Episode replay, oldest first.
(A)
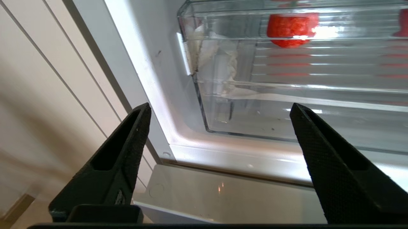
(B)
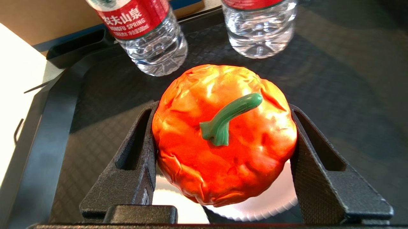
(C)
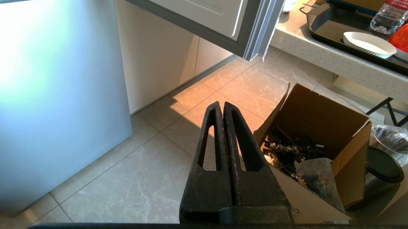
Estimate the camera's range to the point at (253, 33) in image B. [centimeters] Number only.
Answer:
21.9
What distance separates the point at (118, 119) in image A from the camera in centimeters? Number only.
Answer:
33.4
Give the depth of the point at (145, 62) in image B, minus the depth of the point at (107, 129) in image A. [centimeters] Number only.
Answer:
-11.1
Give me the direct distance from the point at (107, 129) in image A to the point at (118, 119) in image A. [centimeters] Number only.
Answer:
4.9
